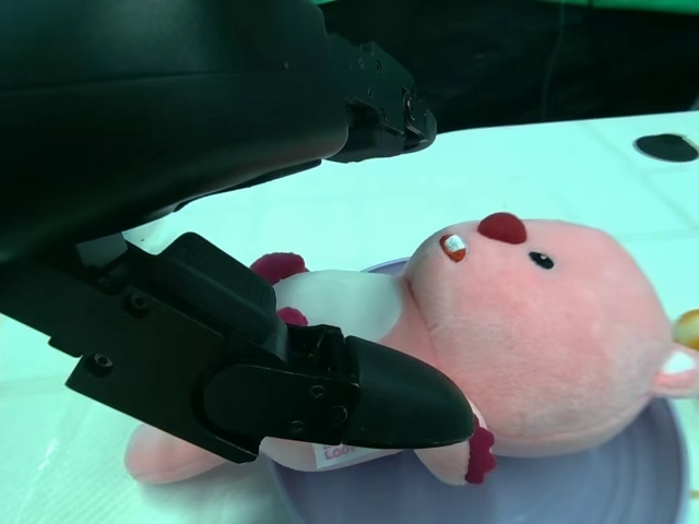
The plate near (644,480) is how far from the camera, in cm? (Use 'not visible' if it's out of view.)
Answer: 19.7
